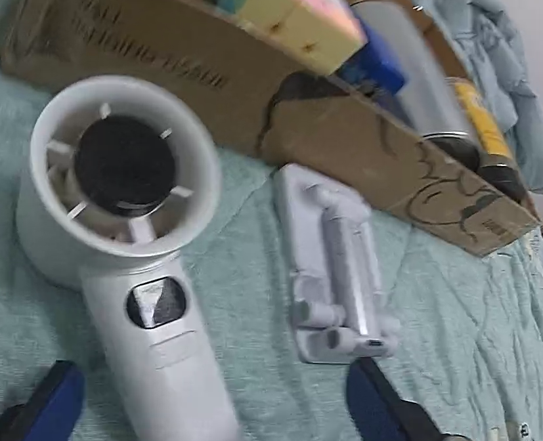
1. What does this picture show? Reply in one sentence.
It shows a white handheld device with a round, fan-like head and a white folding stand on a pale blue-green cloth, in front of a cardboard box full of things.
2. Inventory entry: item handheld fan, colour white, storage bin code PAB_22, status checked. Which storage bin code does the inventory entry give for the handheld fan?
The storage bin code is PAB_22.
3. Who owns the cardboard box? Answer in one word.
Unknown
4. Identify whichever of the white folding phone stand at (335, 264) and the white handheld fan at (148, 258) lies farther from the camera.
The white folding phone stand
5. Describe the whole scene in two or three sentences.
A white handheld fan and a white folding stand lie on a pale blue-green cloth. Behind them is an open brown cardboard box holding several items, including a yellow block-like object and a silver cylinder. Dark gripper tips show at the bottom edge, and some bunched light-blue fabric is in the top right corner.
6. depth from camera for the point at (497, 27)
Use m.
0.629 m
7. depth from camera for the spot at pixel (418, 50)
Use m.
0.286 m
